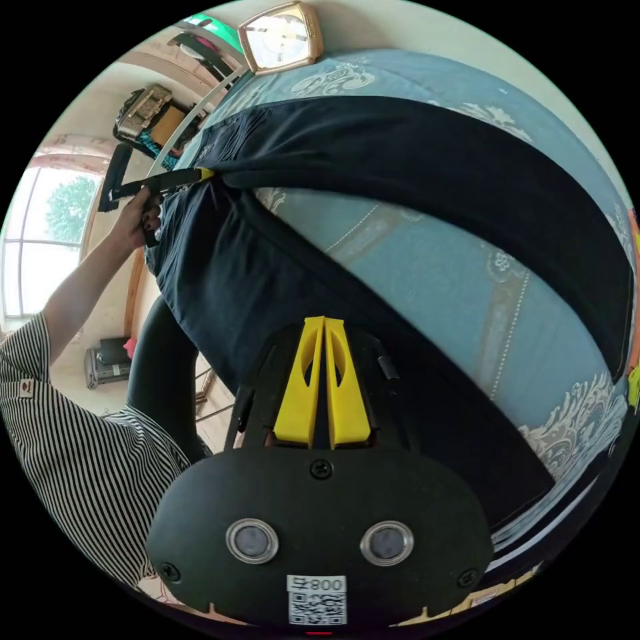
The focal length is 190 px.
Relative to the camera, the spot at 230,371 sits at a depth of 12.1in.
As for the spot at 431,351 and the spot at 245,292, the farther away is the spot at 245,292.
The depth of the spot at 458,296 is 6.9in.
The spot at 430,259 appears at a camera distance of 7.3in.
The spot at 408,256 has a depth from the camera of 7.7in.
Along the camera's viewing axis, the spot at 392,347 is 8.1in out.
